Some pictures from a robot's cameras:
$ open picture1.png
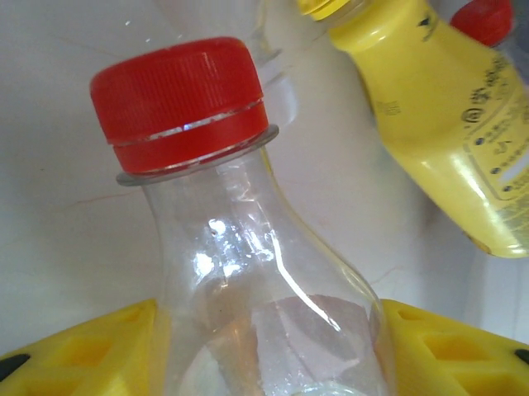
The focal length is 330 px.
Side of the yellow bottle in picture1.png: right.
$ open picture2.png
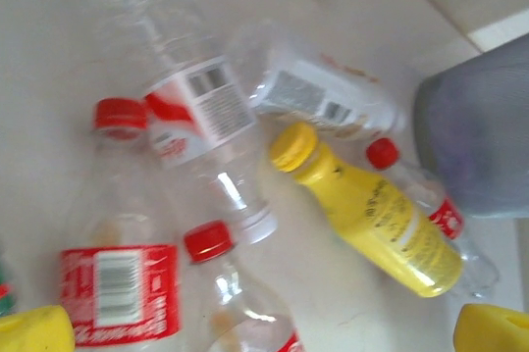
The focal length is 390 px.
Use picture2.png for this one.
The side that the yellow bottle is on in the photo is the right.
